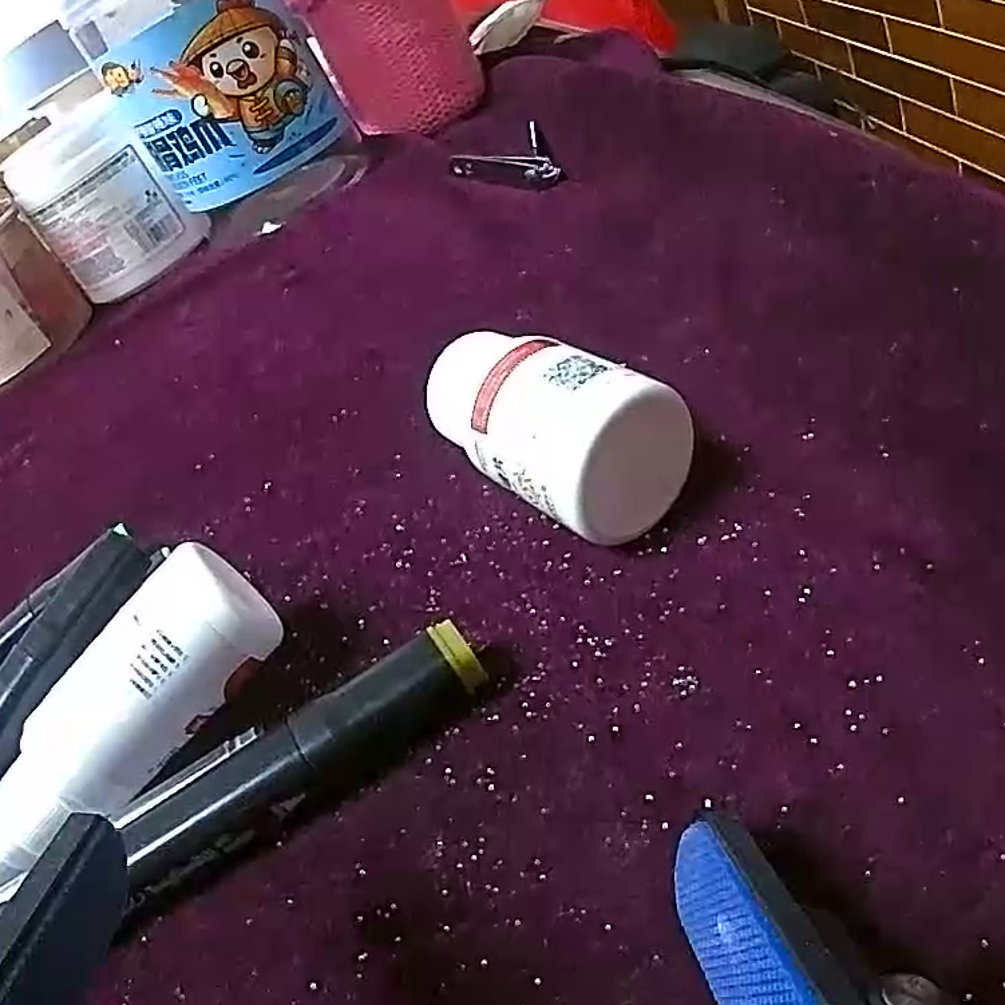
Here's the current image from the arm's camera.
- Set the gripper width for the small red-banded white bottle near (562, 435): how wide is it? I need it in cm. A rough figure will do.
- About 3 cm
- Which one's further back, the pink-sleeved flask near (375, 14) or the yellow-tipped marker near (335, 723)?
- The pink-sleeved flask
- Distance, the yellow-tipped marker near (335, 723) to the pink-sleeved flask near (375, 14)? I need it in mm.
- About 356 mm
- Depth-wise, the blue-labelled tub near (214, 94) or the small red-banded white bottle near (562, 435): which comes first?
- The small red-banded white bottle
